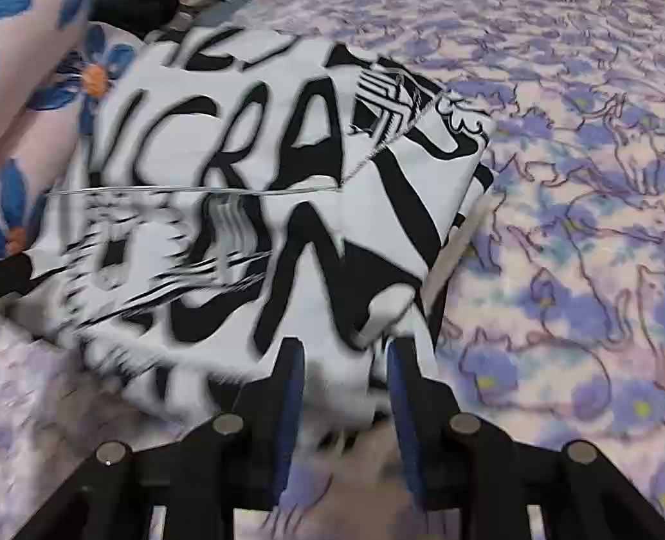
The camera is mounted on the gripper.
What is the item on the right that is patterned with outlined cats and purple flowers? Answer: A blanket or bed covering
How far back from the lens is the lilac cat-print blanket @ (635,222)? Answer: 10.7 inches
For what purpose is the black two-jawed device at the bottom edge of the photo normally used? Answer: It is normally used to grasp and hold objects.
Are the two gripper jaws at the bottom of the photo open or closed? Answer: Open
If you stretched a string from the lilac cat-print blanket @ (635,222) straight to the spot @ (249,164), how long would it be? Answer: 12.6 inches
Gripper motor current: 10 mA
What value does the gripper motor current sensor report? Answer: The gripper motor current sensor reports 10 mA.
